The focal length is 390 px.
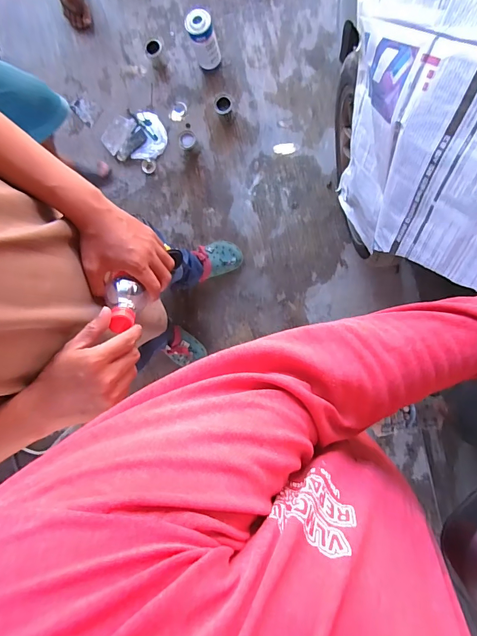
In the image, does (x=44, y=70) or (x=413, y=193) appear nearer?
(x=413, y=193)

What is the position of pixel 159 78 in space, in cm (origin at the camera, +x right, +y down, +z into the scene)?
(-28.9, -87.3, 138.6)

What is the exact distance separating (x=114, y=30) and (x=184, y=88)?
347mm

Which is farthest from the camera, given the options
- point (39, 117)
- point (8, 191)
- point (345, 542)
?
point (39, 117)

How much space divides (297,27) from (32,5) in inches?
38.48

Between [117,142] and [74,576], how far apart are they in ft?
5.00

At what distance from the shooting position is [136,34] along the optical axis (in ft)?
4.57

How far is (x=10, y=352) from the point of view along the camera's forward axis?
1.238 ft

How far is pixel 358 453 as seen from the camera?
372 millimetres

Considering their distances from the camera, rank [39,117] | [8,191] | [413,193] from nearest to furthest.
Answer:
[8,191] → [413,193] → [39,117]

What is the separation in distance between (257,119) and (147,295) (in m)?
1.09

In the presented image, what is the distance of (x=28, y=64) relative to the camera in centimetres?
142.3

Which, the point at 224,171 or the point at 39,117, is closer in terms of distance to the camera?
the point at 39,117

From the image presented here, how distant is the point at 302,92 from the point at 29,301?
1279mm

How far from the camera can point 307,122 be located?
52.13 inches

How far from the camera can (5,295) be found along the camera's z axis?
14.31 inches

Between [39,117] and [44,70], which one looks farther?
[44,70]

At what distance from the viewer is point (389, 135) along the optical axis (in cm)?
67.2

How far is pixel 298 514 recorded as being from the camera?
22.7cm

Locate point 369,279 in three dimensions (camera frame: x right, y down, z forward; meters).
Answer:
(0.451, -0.134, 1.327)

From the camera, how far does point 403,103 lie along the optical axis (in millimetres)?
625

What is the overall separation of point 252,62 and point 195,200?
51.2cm

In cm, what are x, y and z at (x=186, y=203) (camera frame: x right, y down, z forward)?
(-19.2, -42.2, 141.3)
